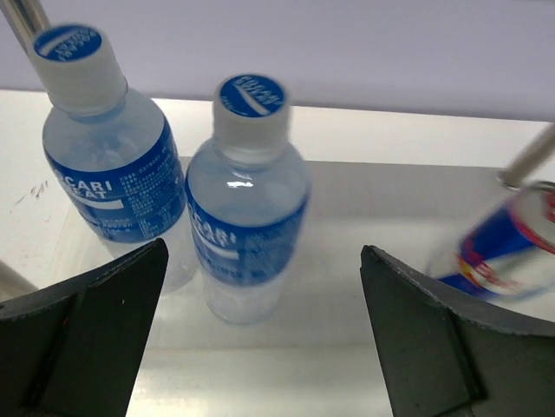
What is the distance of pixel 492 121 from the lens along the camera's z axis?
0.553 metres

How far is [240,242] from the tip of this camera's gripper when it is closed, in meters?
0.014

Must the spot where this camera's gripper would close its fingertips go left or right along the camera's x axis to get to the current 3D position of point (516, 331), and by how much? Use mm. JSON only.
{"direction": "right", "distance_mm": 47}

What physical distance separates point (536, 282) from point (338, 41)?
0.361 m

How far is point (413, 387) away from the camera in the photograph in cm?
9.2

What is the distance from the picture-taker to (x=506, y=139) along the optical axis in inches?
21.04

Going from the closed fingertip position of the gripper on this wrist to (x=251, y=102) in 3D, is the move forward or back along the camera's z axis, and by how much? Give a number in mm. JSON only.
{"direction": "back", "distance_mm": 24}

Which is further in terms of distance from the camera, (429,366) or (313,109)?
(313,109)

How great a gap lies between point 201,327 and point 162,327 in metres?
0.031

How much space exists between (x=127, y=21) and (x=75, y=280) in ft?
1.386

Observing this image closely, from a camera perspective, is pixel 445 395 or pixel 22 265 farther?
pixel 22 265

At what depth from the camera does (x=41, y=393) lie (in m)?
0.073

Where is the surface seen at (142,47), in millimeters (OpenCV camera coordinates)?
(-176, -215, 443)

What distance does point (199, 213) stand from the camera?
0.507 feet

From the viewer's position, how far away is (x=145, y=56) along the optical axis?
0.454m

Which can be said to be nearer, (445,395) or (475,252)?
(445,395)

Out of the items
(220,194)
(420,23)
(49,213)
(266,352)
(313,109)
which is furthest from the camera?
(313,109)

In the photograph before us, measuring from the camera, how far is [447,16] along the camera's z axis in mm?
423

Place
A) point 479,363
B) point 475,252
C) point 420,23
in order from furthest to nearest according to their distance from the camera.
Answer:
point 420,23 → point 475,252 → point 479,363

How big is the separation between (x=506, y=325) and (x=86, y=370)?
3.95 inches

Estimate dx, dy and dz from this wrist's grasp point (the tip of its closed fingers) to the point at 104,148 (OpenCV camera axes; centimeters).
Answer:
(-7.3, -4.6, 0.5)

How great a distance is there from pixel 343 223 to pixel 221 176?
223 mm

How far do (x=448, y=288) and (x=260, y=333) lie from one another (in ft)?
0.693

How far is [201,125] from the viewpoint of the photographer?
47.8 cm

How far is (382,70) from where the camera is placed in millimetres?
485

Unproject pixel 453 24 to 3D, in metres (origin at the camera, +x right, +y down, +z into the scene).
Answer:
(0.229, -0.240, 0.433)

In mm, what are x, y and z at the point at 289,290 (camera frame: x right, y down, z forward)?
(12, 71, 301)
